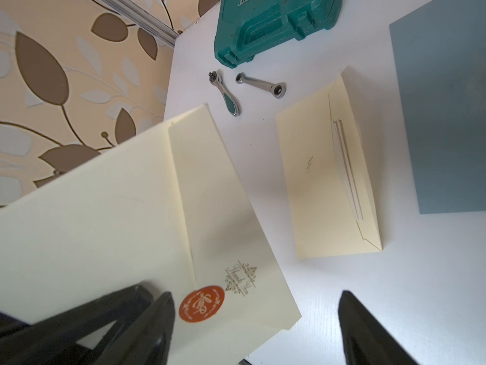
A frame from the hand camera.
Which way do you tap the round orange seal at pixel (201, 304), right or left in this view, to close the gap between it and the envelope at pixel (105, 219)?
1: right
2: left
2
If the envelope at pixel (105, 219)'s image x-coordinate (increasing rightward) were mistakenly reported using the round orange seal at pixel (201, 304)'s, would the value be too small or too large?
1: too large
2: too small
1
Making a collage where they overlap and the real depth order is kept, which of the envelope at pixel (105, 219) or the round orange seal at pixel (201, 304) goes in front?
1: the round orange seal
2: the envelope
2
